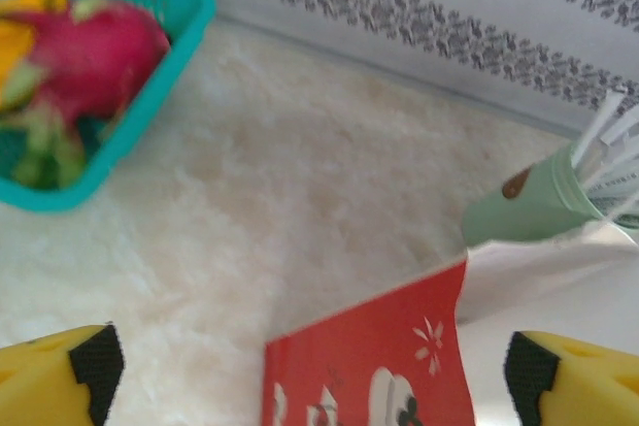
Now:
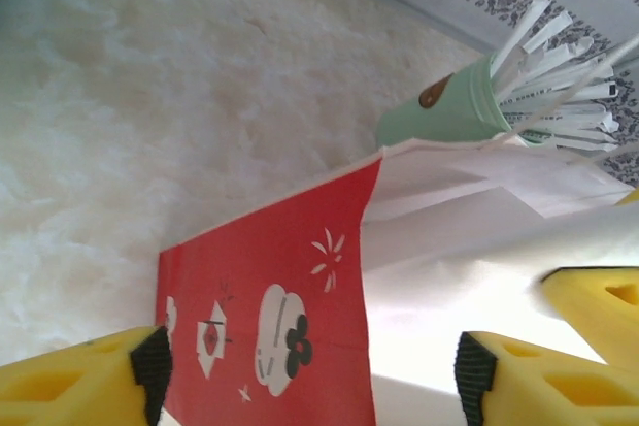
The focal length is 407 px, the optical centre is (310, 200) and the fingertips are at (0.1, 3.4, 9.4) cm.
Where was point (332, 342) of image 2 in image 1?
[441, 420]
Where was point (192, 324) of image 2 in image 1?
[301, 409]
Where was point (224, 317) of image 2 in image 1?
[333, 401]
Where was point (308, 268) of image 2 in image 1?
[412, 353]
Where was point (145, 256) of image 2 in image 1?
[253, 345]
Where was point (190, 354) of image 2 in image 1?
out of view
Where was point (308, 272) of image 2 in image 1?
[412, 357]
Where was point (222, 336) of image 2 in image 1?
[332, 420]
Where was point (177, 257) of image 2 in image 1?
[283, 346]
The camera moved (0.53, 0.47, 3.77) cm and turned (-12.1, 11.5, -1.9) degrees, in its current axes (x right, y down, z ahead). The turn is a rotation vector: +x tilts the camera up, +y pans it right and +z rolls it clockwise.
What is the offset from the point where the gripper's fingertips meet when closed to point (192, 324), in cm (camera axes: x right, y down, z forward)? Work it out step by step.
Same point in image 1: (301, 409)
Lens distortion: small, but the parallax is too slight for a reliable depth
Estimated depth ≈ 23.1 cm
Right of the camera = (x - centre x) × depth / focal length = (192 - 310) × 23.1 / 407 = -6.7 cm
Down from the camera = (y - centre y) × depth / focal length = (324 - 200) × 23.1 / 407 = 7.0 cm
From the fingertips = (right, down, depth) - fingertips = (-6.7, 7.0, 23.1) - (0.1, 3.4, 9.4) = (-6.8, 3.6, 13.7) cm
Would the fingertips close on that exact spot? no
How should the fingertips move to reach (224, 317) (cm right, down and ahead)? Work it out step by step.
Same point in image 1: (333, 401)
Lens distortion: small
Without the rotation = (333, 401) rotated by (12.1, -11.5, 1.9) degrees = (247, 303)
Shift in x = 247 - 224 = 23 px
Pixels from centre = 247 - 310 = -63 px
Depth = (focal length × move right - pixels from centre × move ahead) / shift = (407 × 0.53 - (-63) × 3.77) / 23 = (215.71 - (-237.51)) / 23 = 453.22 / 23 = 19.7 cm
Right of the camera = (x - centre x) × depth / focal length = (224 - 310) × 19.7 / 407 = -4.2 cm
Down from the camera = (y - centre y) × depth / focal length = (317 - 200) × 19.7 / 407 = 5.7 cm
From the fingertips = (right, down, depth) - fingertips = (-4.2, 5.7, 19.7) - (0.1, 3.4, 9.4) = (-4.3, 2.3, 10.3) cm
Would the fingertips close on that exact spot? no
